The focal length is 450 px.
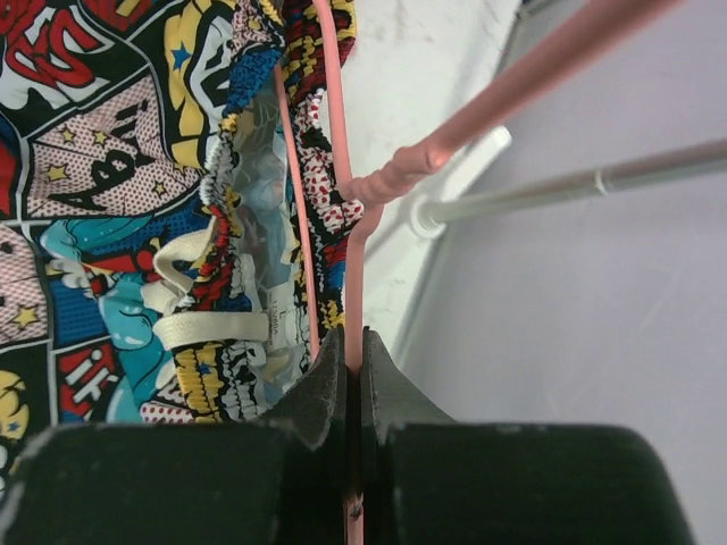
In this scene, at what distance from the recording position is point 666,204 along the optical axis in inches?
15.38

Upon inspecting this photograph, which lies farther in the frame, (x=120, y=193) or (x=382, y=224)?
(x=382, y=224)

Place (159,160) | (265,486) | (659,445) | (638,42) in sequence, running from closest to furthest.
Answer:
(265,486) → (159,160) → (659,445) → (638,42)

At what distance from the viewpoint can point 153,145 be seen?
28.9 centimetres

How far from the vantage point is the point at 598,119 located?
0.51m

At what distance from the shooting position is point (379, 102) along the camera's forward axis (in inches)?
21.14

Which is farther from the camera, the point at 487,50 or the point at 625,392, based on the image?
the point at 487,50

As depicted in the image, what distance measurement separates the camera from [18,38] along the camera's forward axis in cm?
26.1

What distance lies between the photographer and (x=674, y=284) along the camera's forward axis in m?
0.36

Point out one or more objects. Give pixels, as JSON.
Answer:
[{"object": "pale-pink wire hanger", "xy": [372, 215]}]

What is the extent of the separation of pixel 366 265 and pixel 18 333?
32.8 centimetres

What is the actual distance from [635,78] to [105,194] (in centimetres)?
53.7

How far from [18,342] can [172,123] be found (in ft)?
0.59

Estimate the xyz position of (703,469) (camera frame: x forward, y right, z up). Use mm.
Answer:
(302, 235, -135)

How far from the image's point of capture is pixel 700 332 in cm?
33.5

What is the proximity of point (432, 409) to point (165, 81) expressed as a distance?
0.26 metres

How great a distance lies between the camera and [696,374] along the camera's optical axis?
327mm

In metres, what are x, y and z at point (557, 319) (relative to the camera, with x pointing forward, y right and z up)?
(0.438, 0.194, -0.046)
